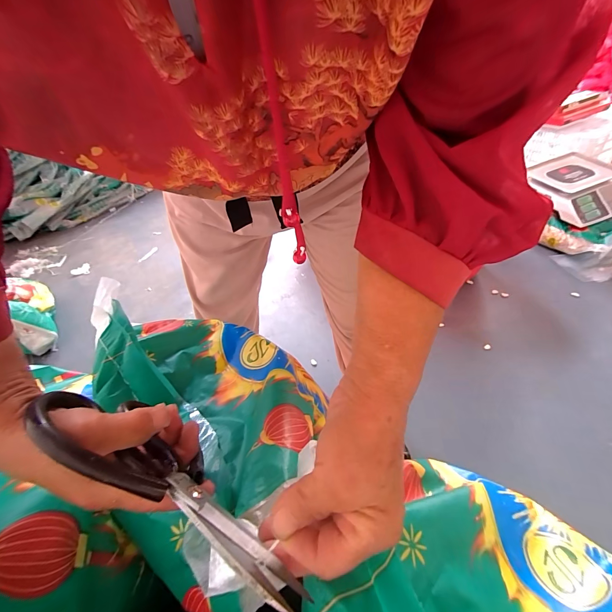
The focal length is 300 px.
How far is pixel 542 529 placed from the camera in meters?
0.279

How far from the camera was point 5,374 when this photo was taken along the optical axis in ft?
0.644

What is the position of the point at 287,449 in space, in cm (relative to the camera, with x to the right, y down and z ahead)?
(-1.7, 12.6, 26.1)

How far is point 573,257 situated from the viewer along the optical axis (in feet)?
4.235

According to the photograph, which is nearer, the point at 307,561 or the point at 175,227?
the point at 307,561

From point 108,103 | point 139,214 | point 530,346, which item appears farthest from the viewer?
point 139,214

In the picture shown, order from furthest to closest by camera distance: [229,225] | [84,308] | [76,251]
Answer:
1. [76,251]
2. [84,308]
3. [229,225]

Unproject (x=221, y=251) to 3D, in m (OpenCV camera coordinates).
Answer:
(-0.150, -0.094, 0.521)

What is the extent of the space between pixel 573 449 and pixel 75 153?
42.45 inches

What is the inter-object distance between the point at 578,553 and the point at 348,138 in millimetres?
382

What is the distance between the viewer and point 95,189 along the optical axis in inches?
75.45

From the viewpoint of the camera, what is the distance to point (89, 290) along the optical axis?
4.925 feet

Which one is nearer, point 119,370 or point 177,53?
point 177,53

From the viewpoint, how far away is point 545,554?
259 mm

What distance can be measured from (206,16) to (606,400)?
45.99 inches

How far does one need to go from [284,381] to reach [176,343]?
0.577ft

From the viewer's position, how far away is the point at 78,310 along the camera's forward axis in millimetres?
1412

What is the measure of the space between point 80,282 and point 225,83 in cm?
173.4

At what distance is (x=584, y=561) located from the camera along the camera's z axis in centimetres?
25.4

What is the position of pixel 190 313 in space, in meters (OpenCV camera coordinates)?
(-0.476, 0.031, 1.213)

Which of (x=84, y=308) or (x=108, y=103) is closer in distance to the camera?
(x=108, y=103)

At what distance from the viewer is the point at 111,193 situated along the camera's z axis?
6.694 ft

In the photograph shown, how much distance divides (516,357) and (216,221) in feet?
3.144
